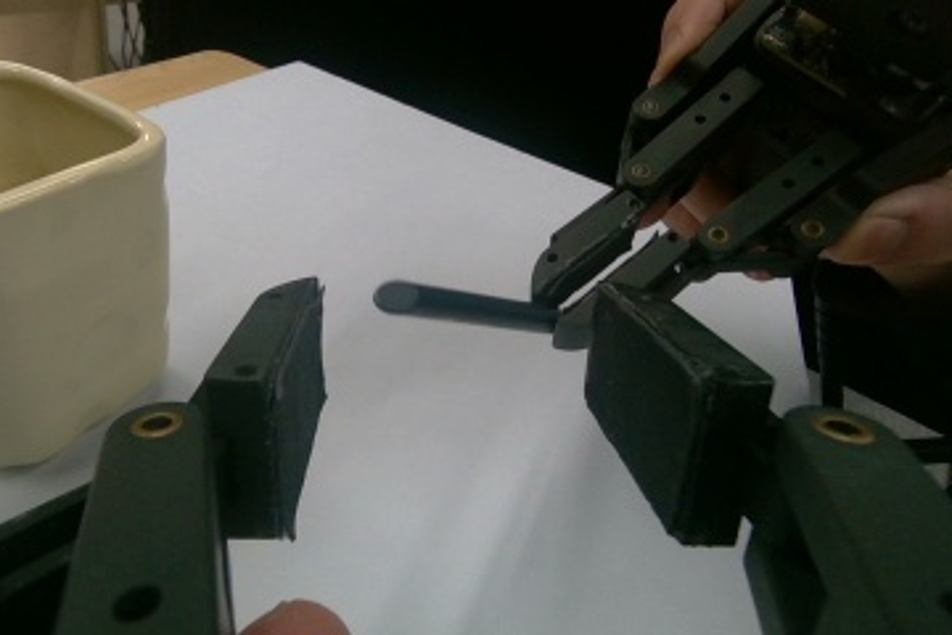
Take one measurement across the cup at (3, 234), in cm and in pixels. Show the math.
Physical size ≈ 13.5 cm
Endpoints: (3, 64), (3, 464)
Size in pixels = 464 − 64 = 400 px
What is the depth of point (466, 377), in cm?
28.7
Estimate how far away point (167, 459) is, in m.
0.07
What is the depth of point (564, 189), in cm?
48.0
